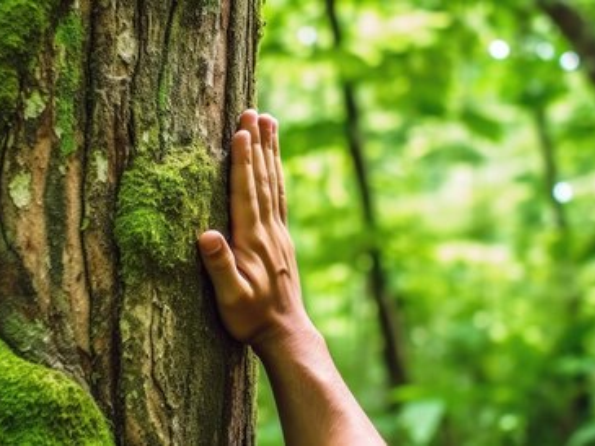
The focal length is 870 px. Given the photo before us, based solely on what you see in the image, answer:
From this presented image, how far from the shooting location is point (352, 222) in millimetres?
5669

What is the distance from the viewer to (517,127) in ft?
36.4

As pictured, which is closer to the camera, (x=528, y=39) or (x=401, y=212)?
(x=528, y=39)

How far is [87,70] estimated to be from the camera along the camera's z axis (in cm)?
156

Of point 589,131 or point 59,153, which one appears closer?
point 59,153

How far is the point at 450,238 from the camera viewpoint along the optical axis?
826 cm

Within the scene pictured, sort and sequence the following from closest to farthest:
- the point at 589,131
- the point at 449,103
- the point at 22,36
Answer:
1. the point at 22,36
2. the point at 449,103
3. the point at 589,131

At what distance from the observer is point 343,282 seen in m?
6.42

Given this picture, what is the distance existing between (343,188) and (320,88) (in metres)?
0.88

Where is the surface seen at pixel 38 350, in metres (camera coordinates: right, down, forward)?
(-0.43, 0.21, 1.44)

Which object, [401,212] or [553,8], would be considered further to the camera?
[401,212]

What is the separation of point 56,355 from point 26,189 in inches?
11.3

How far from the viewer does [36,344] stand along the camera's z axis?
1.44 m

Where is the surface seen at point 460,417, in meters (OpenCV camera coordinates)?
(1.16, 1.39, 6.22)

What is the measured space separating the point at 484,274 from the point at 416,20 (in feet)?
10.9

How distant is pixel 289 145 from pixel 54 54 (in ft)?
11.1

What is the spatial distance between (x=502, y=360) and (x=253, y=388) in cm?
567

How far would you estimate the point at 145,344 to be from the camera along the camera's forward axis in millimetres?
1565

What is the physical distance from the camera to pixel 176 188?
1654 mm

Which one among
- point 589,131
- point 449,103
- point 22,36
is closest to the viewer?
point 22,36

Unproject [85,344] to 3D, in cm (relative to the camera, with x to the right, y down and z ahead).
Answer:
(-37, 21, 150)

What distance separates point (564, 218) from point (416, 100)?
3397 mm

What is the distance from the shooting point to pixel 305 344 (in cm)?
189
